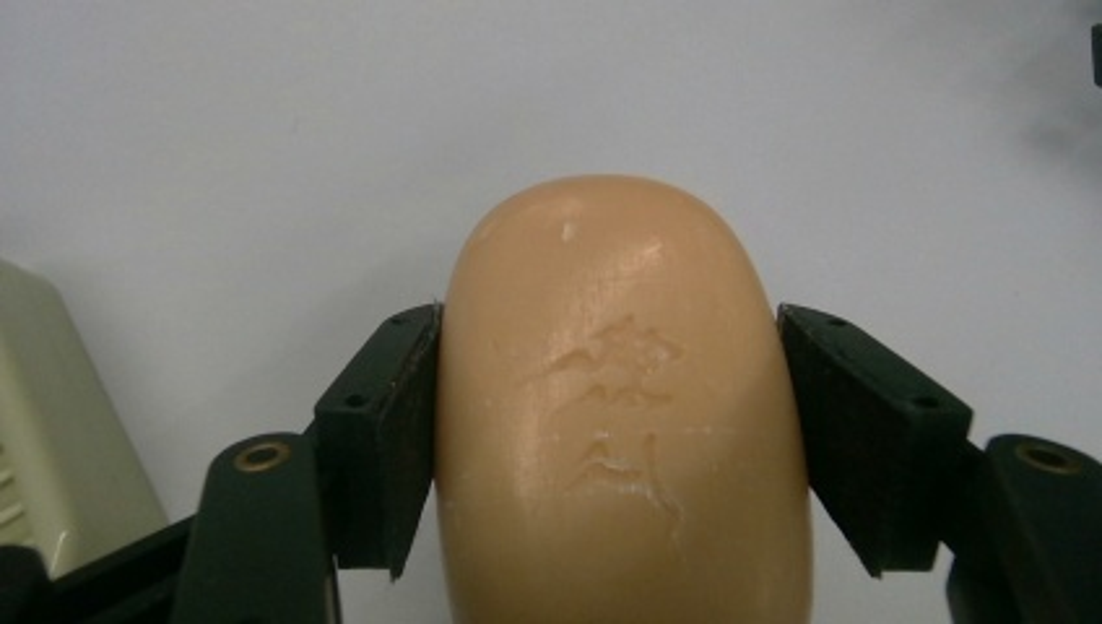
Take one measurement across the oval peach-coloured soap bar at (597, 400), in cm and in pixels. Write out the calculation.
True size ≈ 5.2 cm
Edges: (440, 400), (794, 400)
Apparent size = 794 - 440 = 354 px
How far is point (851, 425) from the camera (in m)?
0.08
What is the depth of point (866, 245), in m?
0.19
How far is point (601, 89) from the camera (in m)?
0.21
